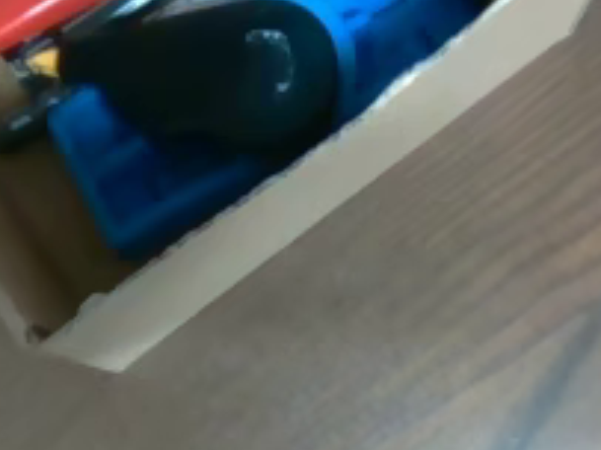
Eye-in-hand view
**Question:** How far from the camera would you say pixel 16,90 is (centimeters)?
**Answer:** ~33.8 centimeters

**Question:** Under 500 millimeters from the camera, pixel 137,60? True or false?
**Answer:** True

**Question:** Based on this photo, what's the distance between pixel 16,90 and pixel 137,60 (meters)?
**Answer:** ~0.064 meters

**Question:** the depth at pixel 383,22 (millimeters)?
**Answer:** ~317 millimeters

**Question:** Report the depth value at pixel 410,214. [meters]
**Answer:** ~0.325 meters

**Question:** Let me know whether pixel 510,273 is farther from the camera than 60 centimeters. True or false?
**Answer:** False

